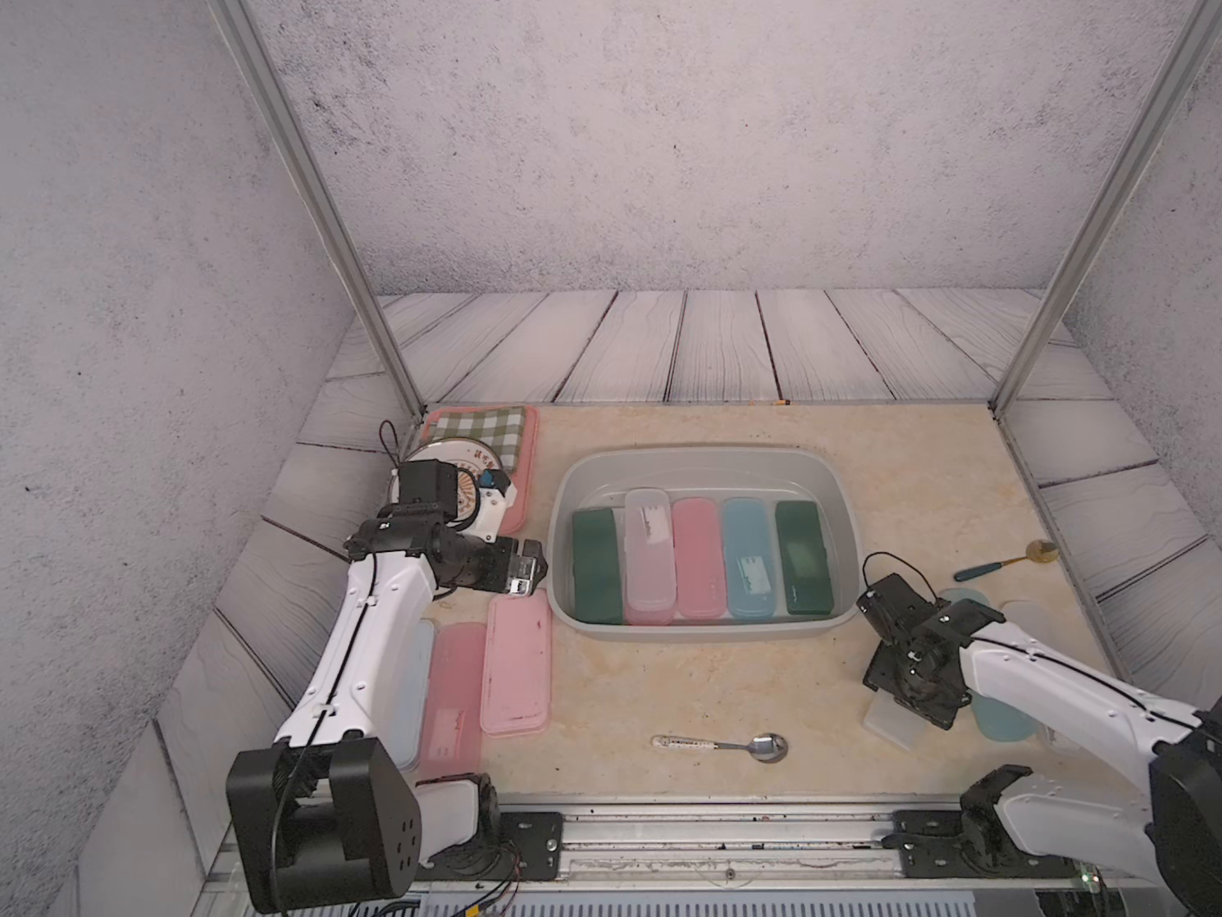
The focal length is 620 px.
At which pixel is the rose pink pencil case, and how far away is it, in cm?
(452, 730), 82.4 cm
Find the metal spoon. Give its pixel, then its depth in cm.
(772, 748), 79.6 cm
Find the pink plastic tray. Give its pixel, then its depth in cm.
(521, 481), 111.0 cm
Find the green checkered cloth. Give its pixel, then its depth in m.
(499, 427), 1.185 m
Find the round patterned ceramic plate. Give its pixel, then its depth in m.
(467, 457), 1.121 m
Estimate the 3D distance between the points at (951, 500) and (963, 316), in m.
0.34
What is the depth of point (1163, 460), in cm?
86.7
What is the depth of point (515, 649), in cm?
88.5
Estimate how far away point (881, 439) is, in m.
1.18
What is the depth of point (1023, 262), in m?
1.03
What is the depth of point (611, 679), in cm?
88.5
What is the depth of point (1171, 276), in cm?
84.1
